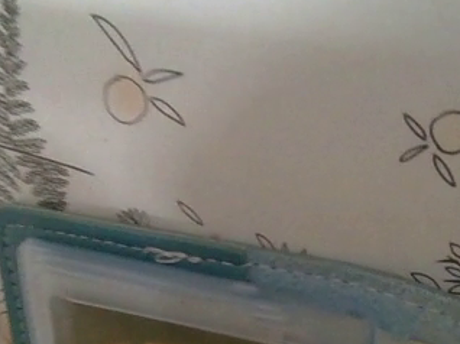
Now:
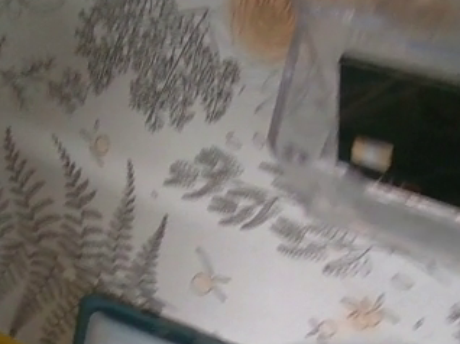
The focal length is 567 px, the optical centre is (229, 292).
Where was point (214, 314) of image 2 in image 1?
[169, 163]
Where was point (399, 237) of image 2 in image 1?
out of view
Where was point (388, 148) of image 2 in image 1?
out of view
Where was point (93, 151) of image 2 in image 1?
out of view
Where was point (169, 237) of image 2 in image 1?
[31, 10]
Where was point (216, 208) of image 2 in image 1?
out of view
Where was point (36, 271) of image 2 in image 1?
out of view
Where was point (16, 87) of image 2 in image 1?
out of view
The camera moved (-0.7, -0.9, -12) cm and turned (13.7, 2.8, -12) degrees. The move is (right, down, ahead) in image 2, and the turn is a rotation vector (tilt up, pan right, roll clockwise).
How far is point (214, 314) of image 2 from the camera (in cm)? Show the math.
Match in image 1: (169, 163)
Lens distortion: small
Without the rotation = (169, 163) rotated by (-13.7, -2.8, 12) degrees = (157, 287)
Disparity in x = 157 − 214 = -57 px
Pixels from centre = 157 − 229 = -72 px
Depth = (focal length × move right − pixels from centre × move ahead) / disparity = (567 × (-0.7) − (-72) × (-12)) / (-57) = (-396.9 − 864) / (-57) = -1260.9 / (-57) = 22.1 cm
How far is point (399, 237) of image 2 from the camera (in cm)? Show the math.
Match in image 1: out of view, so can't triangulate
Estimated depth ≈ 18.2 cm
